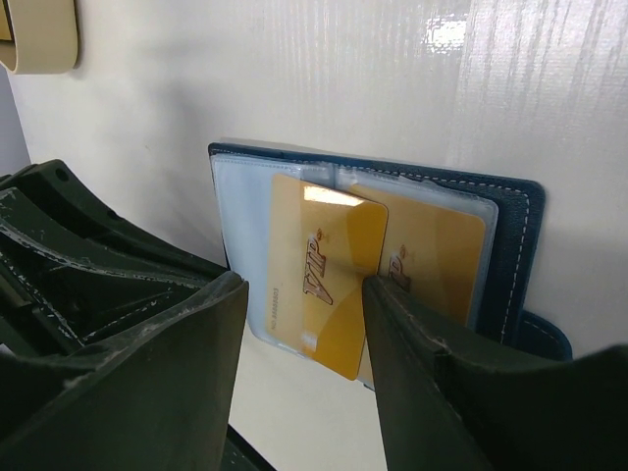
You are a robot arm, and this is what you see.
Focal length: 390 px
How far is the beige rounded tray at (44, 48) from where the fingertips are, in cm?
Something like 27.6 centimeters.
